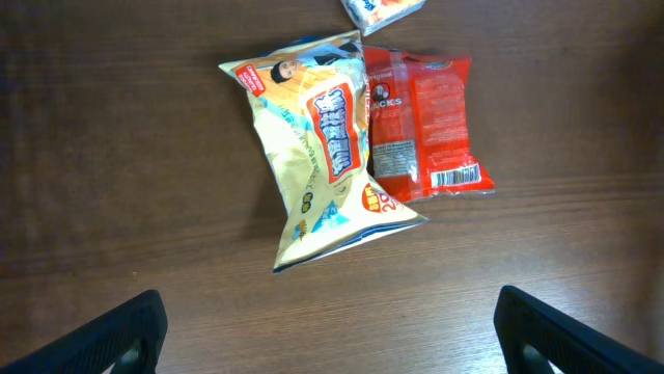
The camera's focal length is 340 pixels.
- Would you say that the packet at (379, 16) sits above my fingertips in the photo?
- Yes.
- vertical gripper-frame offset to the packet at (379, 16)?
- 3.1 in up.
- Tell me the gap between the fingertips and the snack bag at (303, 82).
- Around 8.9 in.
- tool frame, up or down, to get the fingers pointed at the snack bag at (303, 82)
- Up.
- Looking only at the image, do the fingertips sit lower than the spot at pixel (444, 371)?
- No.
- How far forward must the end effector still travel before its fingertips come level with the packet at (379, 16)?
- Around 11.7 in.
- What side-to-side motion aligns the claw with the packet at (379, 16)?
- 1.8 in right.
